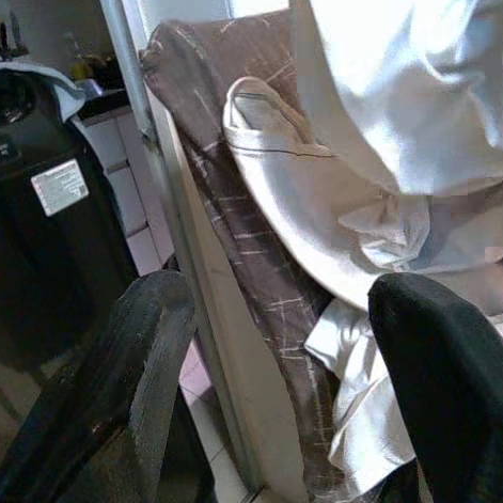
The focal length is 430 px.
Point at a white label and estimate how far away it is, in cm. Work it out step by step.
Location: (59, 187)
Endpoints: (38, 198), (83, 177)
Size in the image = √((83 − 38)² + (198 − 177)²) = 50 px
Actual size ≈ 5.6 cm
Depth = focal length × actual size ÷ size in the image = 430 × 5.6 ÷ 50 = 48.2 cm
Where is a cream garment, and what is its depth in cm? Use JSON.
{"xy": [348, 231], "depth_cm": 32.0}
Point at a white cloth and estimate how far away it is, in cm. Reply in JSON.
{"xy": [445, 92], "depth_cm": 18.4}
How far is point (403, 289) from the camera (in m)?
0.089
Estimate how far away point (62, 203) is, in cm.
49.5
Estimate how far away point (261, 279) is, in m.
0.344
